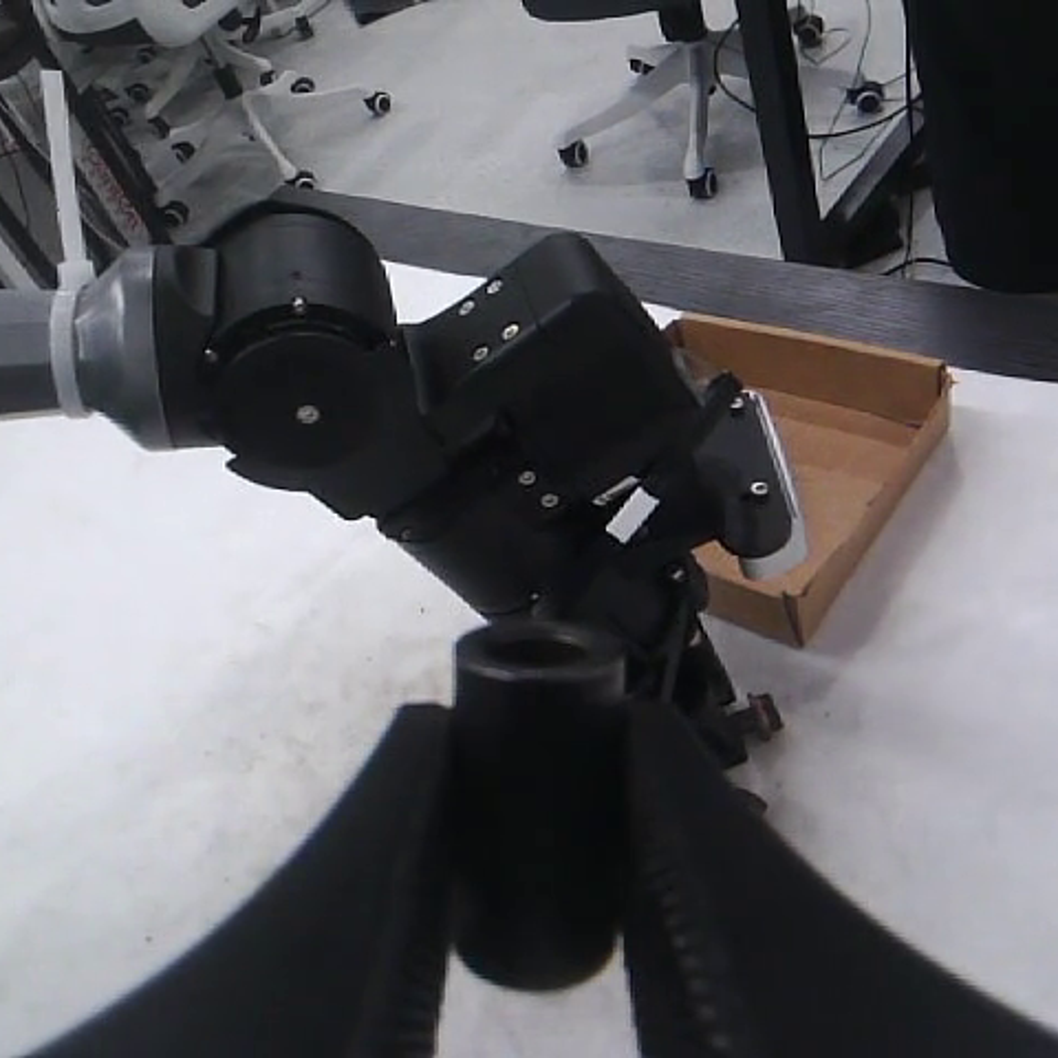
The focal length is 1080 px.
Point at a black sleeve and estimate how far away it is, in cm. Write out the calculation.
Pixel: (538, 838)
Opposite edges: (540, 620), (540, 990)
Span in pixels = 990 - 620 = 370 px
Real span ≈ 3.7 cm
Distance = focal length * real span / span in pixels = 1080 * 3.7 / 370 = 10.8 cm
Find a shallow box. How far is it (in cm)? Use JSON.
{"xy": [834, 477], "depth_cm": 54.2}
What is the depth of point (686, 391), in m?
0.328
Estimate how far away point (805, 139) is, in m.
1.585
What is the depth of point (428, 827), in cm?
9.0
